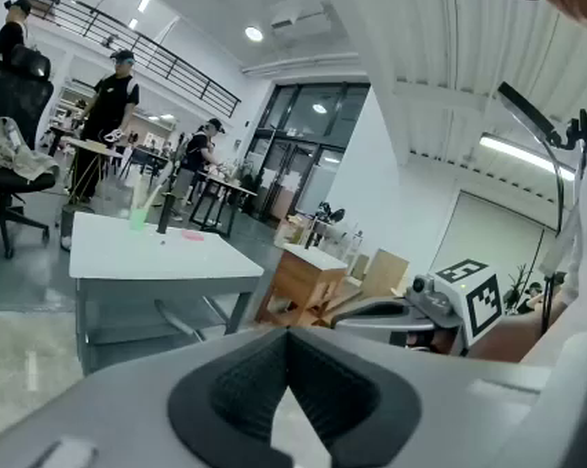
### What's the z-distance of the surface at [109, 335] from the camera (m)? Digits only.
0.59

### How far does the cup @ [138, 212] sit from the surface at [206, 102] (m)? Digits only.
6.42

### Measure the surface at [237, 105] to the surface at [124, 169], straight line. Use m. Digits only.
4.33

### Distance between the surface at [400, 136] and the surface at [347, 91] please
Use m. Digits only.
2.87

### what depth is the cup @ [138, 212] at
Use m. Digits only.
0.68

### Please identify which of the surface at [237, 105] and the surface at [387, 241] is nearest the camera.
surface at [387, 241]

